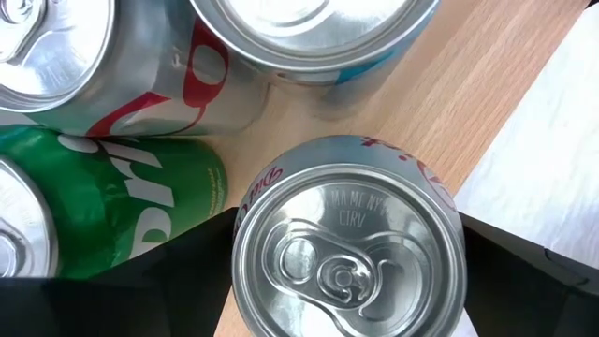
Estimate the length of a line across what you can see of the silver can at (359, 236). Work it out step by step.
Physical size ~ 5.6 cm
Endpoints: (234, 236), (463, 236)
Size in the image = 463 - 234 = 229 px
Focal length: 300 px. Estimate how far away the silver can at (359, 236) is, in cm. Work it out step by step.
Distance from the camera = focal length * physical size / size in the image = 300 * 5.6 / 229 = 7.3 cm
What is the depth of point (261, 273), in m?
0.073
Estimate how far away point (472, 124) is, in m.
0.176
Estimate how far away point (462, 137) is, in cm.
17.8
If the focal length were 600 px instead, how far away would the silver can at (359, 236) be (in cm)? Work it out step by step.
Distance from the camera = focal length * physical size / size in the image = 600 * 5.6 / 229 = 14.7 cm
